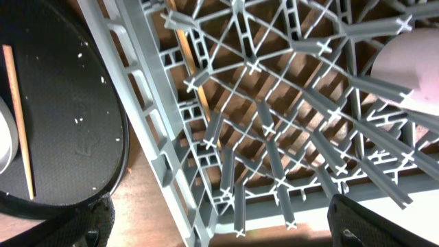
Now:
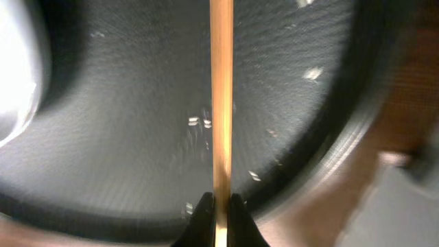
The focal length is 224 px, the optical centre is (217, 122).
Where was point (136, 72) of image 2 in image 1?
[49, 118]
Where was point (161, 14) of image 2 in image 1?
[47, 91]
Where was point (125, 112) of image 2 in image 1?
[53, 140]
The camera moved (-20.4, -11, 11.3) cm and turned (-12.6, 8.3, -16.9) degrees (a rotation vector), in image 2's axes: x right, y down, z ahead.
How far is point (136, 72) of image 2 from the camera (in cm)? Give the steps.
Match in image 1: (49, 118)
Lens distortion: small
With the camera's turn undone = (49, 118) rotated by (12.6, -8.3, 16.9) degrees = (-2, -1)
Shift in x = -2 - 136 = -138 px
Pixels from centre = -2 - 217 = -219 px
Depth = (focal length * move right - pixels from centre * move ahead) / shift = (224 * (-20.4) - (-219) * 11.3) / (-138) = (-4569.6 - (-2474.7)) / (-138) = -2094.9 / (-138) = 15.2 cm
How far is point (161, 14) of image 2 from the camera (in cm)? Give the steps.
Match in image 1: (47, 91)
Lens distortion: small
With the camera's turn undone = (47, 91) rotated by (12.6, -8.3, 16.9) degrees = (-1, -36)
Shift in x = -1 - 161 = -162 px
Pixels from centre = -1 - 217 = -218 px
Depth = (focal length * move right - pixels from centre * move ahead) / shift = (224 * (-20.4) - (-218) * 11.3) / (-162) = (-4569.6 - (-2463.4)) / (-162) = -2106.2 / (-162) = 13.0 cm
